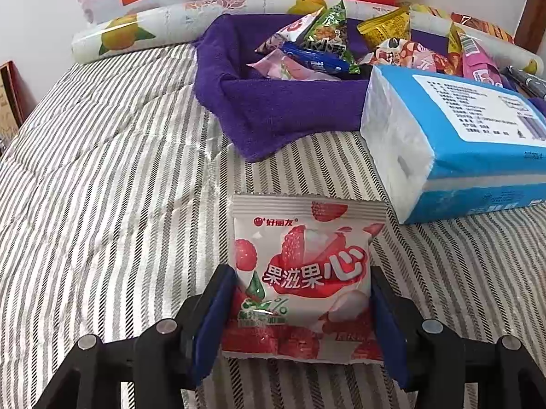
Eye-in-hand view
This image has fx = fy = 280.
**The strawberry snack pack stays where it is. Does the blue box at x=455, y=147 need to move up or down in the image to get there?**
down

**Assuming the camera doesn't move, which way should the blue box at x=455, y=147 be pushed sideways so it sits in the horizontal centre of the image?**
left

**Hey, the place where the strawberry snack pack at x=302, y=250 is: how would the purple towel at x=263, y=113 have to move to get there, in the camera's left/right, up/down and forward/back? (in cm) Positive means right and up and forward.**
[2.3, -7.4, -6.3]

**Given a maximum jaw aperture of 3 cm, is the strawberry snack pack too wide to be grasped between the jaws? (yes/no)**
Yes.

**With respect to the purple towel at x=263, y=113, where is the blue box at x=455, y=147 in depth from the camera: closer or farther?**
closer

